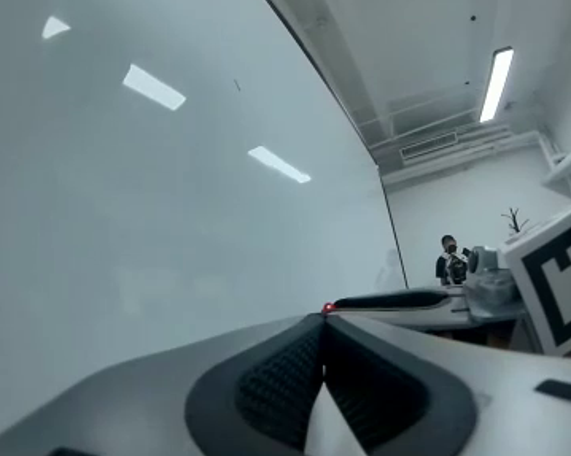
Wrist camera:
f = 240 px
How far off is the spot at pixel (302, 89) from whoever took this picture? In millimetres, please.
approximately 330 mm

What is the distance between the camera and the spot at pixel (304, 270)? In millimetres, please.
approximately 214 mm

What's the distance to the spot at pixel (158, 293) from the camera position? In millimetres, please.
approximately 103 mm

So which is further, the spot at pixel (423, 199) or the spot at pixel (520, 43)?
the spot at pixel (423, 199)

